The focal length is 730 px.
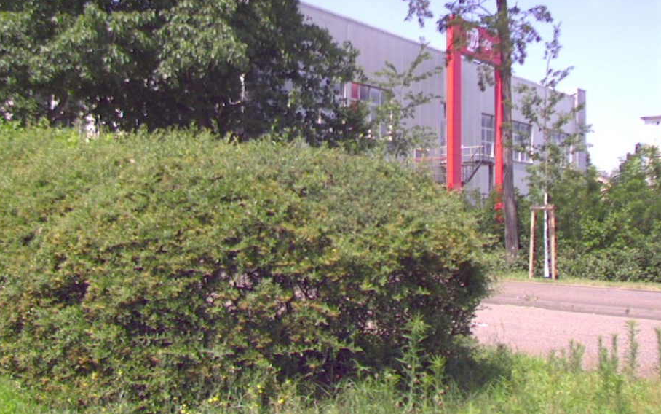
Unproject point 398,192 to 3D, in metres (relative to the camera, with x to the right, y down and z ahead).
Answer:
(0.43, -0.09, 4.59)

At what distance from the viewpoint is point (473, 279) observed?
480cm

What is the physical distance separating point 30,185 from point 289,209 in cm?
249

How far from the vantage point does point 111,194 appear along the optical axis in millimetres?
4670

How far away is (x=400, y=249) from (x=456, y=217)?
431 millimetres

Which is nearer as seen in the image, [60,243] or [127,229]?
[127,229]

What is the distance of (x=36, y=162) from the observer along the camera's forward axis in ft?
21.5

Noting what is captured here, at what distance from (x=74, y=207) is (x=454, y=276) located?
268 centimetres

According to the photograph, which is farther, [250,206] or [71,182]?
[71,182]

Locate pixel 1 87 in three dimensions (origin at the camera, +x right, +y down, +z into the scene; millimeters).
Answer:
(-11652, -4095, 25293)

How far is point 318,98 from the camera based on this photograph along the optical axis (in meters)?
24.4

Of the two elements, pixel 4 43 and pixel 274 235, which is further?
pixel 4 43

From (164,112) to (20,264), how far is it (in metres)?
22.6

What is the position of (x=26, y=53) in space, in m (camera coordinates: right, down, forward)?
(-9.53, -4.66, 22.32)

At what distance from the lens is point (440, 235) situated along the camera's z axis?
426 centimetres

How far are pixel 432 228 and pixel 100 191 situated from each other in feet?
7.37

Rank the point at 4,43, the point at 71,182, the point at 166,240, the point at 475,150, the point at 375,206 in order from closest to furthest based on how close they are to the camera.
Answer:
the point at 166,240 → the point at 375,206 → the point at 71,182 → the point at 4,43 → the point at 475,150

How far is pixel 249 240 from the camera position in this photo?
413cm

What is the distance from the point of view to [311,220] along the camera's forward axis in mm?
4589

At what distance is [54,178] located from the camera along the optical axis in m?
5.58

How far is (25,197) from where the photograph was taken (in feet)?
17.3

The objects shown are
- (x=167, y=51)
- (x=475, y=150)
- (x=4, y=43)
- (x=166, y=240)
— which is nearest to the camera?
(x=166, y=240)

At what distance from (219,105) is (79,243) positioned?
20.7 meters
